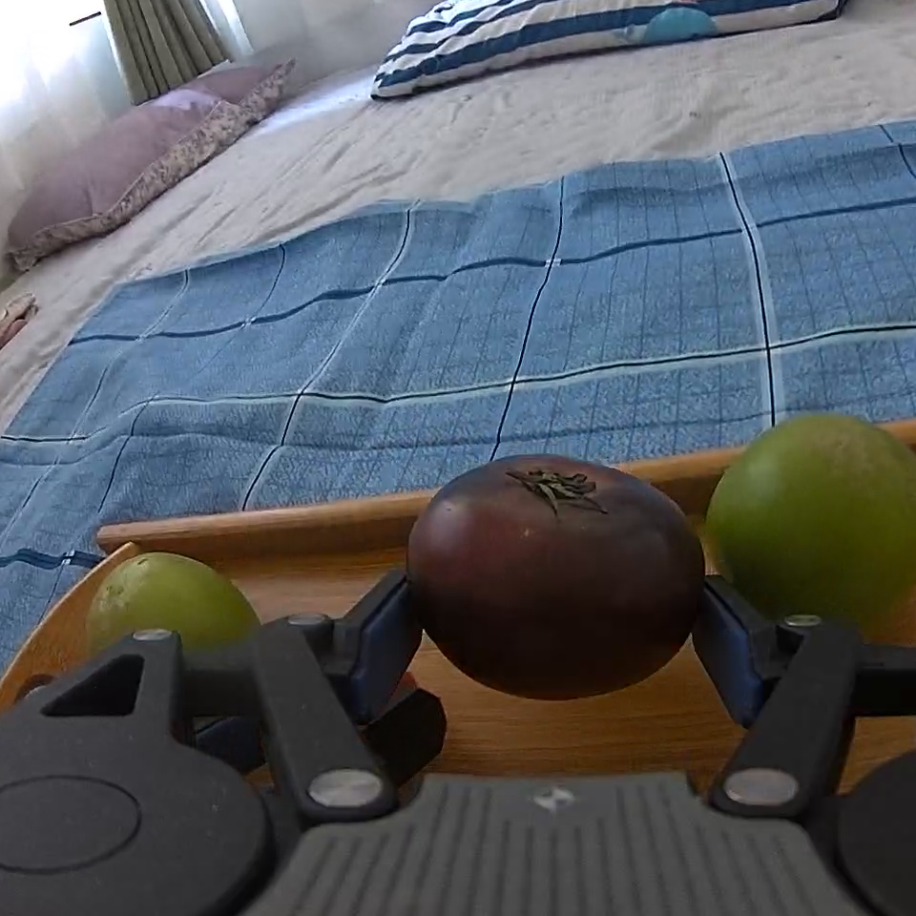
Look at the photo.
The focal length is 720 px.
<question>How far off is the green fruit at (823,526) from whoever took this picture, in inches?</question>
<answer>It's roughly 6.1 inches from the lens.</answer>
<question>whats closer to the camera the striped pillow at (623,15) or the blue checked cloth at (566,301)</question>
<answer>That's the blue checked cloth.</answer>
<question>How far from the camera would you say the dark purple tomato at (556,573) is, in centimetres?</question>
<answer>It's roughly 11.4 centimetres from the lens.</answer>
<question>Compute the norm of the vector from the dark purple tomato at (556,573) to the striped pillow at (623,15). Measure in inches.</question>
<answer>34.8 inches or so.</answer>
